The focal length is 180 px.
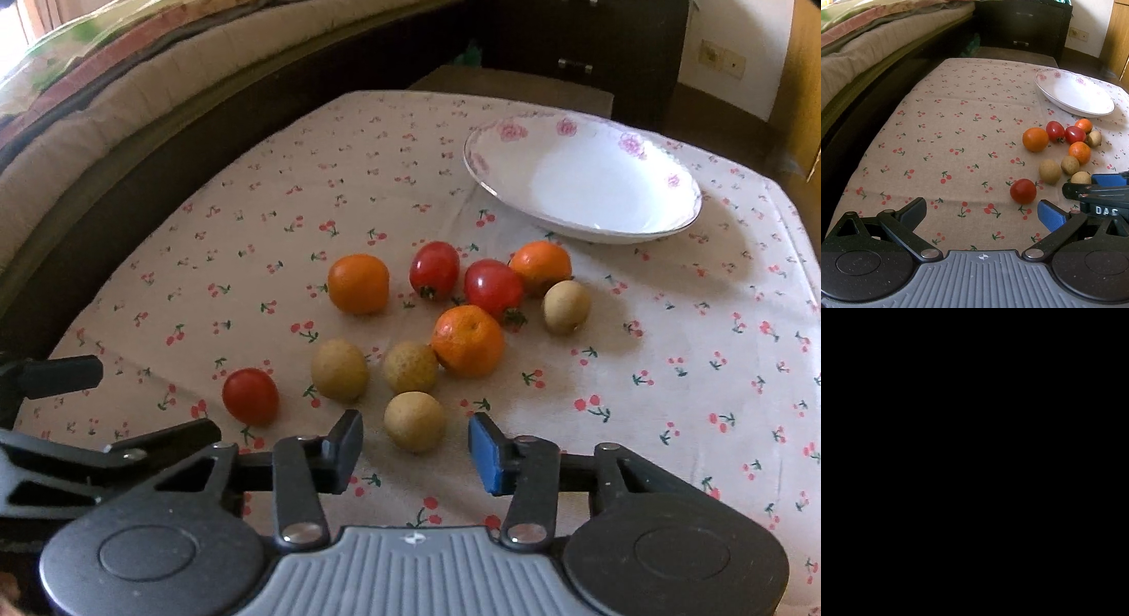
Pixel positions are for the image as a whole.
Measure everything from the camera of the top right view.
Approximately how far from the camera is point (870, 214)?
0.567ft

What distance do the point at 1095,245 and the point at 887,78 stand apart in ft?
1.191

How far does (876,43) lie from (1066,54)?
149.0 centimetres

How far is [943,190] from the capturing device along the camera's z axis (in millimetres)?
201

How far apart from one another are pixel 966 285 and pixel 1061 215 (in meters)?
0.074

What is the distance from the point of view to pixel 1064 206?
18.6cm

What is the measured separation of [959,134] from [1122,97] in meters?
0.495

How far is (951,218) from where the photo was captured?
179mm

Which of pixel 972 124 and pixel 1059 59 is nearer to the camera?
pixel 972 124

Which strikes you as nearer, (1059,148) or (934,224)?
(934,224)

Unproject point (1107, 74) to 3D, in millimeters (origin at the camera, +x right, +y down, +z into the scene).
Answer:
(1051, -659, 1026)

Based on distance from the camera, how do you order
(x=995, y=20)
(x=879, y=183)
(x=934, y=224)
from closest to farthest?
1. (x=934, y=224)
2. (x=879, y=183)
3. (x=995, y=20)

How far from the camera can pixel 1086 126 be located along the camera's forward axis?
0.245 metres

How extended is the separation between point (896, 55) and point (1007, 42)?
2.860 ft

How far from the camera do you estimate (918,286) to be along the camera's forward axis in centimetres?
4.2

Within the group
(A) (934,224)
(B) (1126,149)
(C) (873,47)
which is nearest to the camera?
(A) (934,224)

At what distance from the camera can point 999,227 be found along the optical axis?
0.173 meters

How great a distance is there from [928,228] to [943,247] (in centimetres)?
2.5

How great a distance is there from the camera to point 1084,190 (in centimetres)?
14.9

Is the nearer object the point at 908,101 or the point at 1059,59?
the point at 908,101

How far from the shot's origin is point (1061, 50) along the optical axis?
0.896 meters

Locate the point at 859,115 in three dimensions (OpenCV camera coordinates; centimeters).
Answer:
(-18.1, -6.1, 23.0)

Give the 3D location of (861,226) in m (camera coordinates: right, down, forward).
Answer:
(-0.057, 0.036, 0.070)
